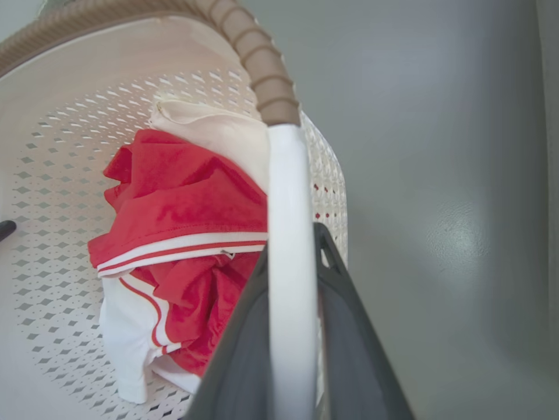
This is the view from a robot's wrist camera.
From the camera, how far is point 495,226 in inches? around 12.5 inches
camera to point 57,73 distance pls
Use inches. around 6.4 inches
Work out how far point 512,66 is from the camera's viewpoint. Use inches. around 12.0 inches
